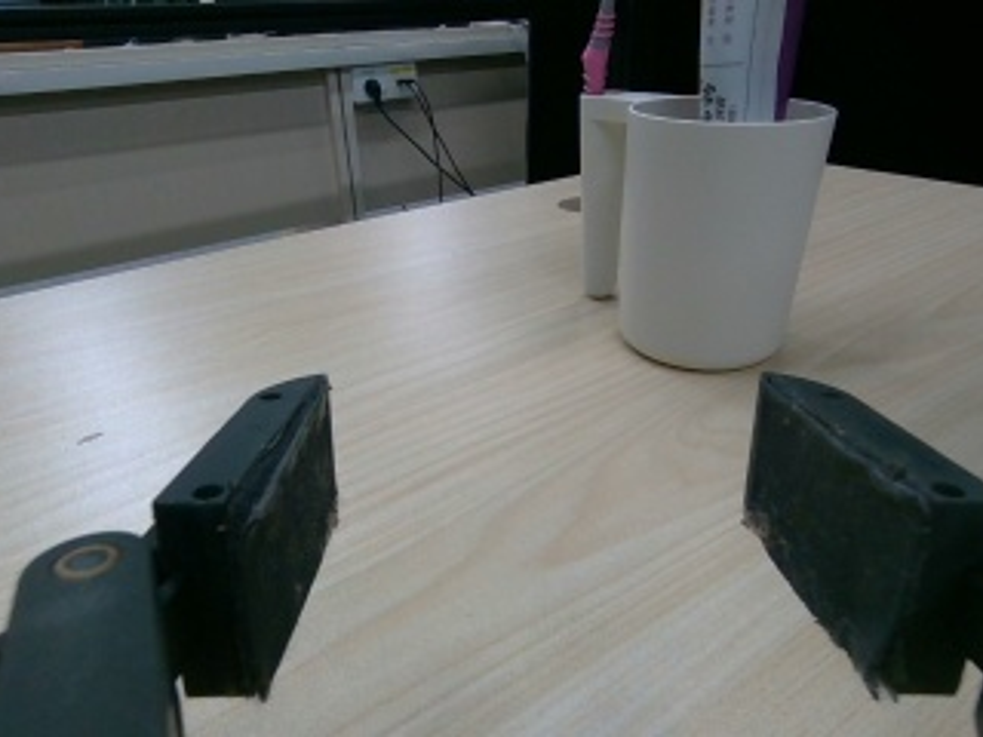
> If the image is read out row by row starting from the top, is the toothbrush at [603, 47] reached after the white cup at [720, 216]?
No
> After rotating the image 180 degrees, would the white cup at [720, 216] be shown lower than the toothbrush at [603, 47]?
No
